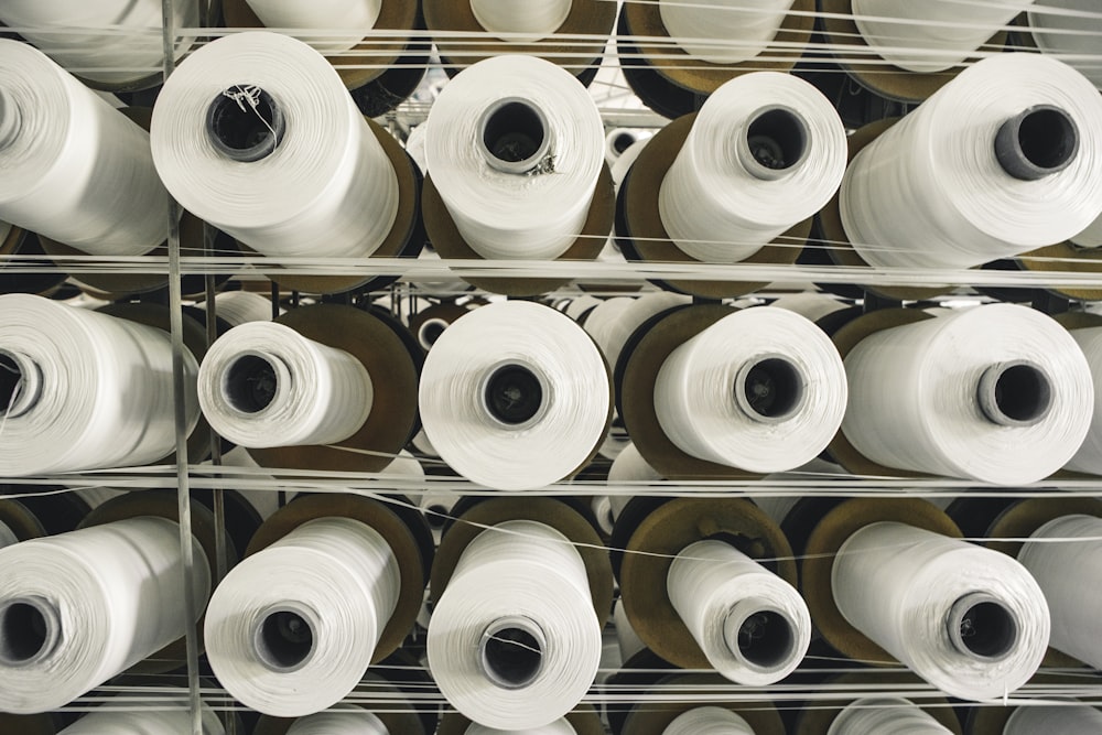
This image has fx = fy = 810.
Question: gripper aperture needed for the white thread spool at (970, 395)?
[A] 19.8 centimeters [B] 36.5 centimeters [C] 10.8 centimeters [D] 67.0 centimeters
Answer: [C]

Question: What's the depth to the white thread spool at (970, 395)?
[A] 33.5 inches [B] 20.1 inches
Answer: [B]

